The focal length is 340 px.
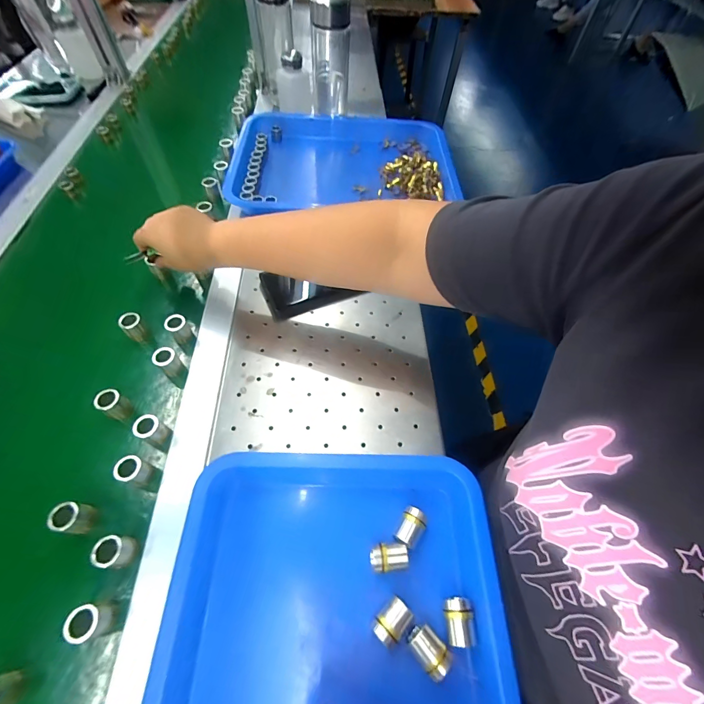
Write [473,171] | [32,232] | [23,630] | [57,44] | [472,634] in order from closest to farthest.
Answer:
[472,634] → [23,630] → [32,232] → [57,44] → [473,171]

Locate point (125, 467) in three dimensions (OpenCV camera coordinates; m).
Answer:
(-0.209, 0.107, 0.318)

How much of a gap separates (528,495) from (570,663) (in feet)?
0.300

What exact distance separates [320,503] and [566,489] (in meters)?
0.211

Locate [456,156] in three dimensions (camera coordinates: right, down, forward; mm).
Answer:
(614, -1147, 2013)

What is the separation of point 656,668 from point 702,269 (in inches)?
7.66

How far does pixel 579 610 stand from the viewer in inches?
7.93

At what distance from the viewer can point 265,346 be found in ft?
1.380

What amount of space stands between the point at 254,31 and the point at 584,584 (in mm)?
1009

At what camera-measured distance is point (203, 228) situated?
0.373m

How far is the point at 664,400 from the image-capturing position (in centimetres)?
17.2

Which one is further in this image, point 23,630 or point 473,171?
point 473,171

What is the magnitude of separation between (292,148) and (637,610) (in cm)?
77.3

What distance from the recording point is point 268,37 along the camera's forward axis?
69.5cm

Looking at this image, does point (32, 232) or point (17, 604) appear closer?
point (17, 604)

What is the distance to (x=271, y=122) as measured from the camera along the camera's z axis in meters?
0.660

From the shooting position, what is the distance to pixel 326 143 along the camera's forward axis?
0.683 meters

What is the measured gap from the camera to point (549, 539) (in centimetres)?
21.8

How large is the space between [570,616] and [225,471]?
0.273 metres

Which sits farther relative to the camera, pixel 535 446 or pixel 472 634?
pixel 472 634

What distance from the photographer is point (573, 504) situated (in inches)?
8.12

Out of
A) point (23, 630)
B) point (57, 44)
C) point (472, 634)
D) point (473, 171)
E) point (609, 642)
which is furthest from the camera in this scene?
point (473, 171)

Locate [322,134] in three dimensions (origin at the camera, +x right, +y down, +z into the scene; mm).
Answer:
(-58, -428, 679)
